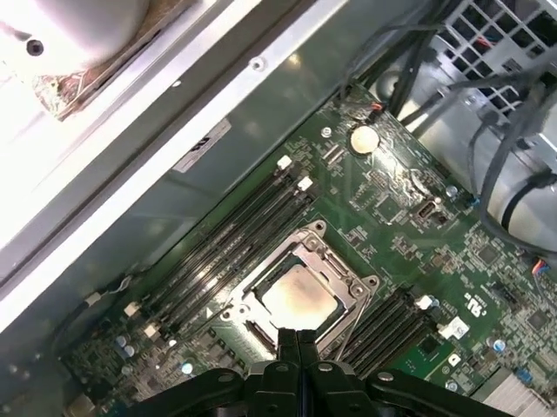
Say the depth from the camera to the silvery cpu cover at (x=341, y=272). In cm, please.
24.5 cm.

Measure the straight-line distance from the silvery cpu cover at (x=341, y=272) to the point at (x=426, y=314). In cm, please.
6.4 cm.

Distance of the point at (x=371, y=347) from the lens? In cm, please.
24.5 cm.

